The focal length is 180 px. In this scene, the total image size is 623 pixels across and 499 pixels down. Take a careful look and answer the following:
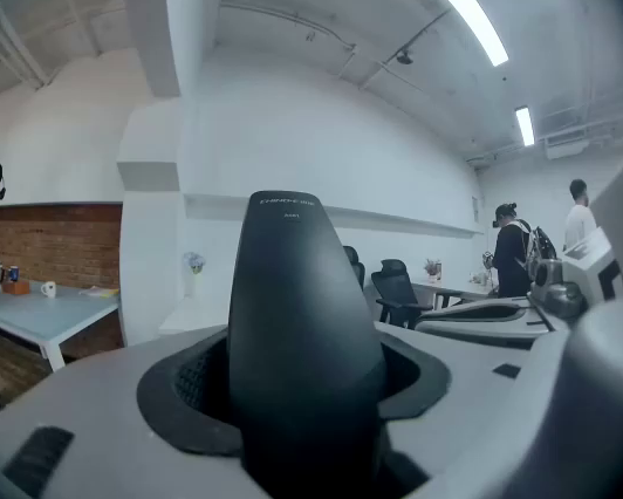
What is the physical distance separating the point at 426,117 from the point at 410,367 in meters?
3.49

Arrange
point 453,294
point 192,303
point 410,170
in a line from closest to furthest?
point 192,303, point 453,294, point 410,170

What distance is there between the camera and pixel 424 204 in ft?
6.87

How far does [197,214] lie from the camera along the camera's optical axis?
3.709 ft

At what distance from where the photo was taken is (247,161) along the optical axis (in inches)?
44.81

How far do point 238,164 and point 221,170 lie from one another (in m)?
0.13

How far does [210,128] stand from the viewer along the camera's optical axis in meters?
1.00

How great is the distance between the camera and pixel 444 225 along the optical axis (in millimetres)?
2375

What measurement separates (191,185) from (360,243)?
5.111ft

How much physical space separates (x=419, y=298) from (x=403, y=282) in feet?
1.86

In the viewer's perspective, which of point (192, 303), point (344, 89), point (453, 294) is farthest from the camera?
point (344, 89)

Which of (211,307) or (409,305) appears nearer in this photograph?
(211,307)

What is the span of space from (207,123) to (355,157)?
52.48 inches

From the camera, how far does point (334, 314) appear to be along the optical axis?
0.268 ft

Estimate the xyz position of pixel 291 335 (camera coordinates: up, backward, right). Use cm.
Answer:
(-3.9, -7.5, -0.9)

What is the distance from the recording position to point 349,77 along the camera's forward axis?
1547 mm

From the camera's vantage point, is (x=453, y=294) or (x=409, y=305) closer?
(x=409, y=305)

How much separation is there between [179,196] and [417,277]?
8.814ft

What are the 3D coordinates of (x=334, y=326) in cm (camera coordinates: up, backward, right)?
(-3.6, -8.0, 1.1)

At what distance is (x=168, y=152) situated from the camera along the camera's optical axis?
0.75 metres

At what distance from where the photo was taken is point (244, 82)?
108.1 centimetres

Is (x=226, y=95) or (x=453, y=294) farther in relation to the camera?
(x=453, y=294)

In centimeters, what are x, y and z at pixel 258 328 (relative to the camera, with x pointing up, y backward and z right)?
(-3.6, -7.4, -2.3)
